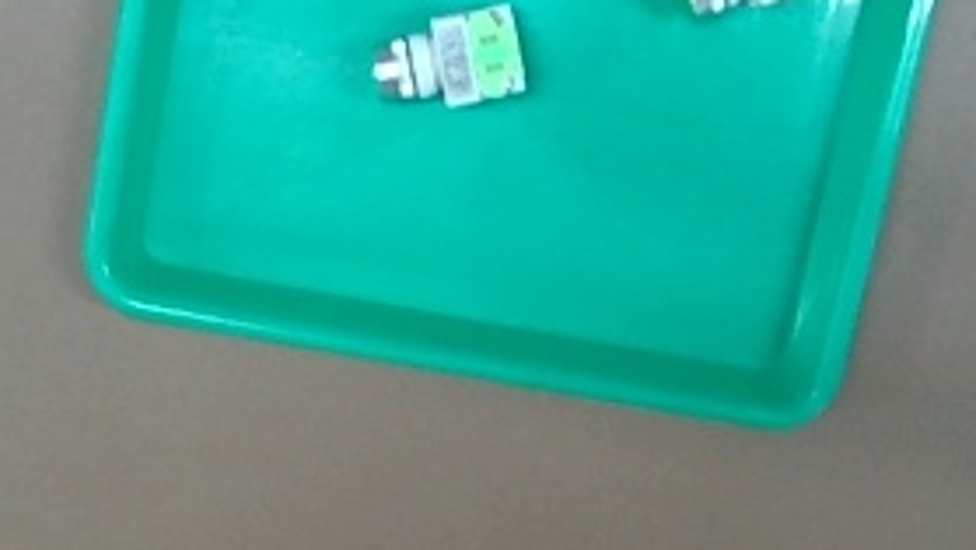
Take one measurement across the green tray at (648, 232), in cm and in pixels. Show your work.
True size ≈ 33.8 cm
Opposite edges: (123, 4), (894, 166)
Size in the image = √((894 − 123)² + (166 − 4)²) = 788 px
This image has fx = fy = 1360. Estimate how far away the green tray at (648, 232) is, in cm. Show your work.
Depth = focal length × true size ÷ size in the image = 1360 × 33.8 ÷ 788 = 58.3 cm
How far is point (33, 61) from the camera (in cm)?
59.0
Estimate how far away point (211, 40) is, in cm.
59.4
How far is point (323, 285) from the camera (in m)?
0.616
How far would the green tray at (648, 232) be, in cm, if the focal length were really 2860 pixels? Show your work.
Depth = focal length × true size ÷ size in the image = 2860 × 33.8 ÷ 788 = 122.7 cm
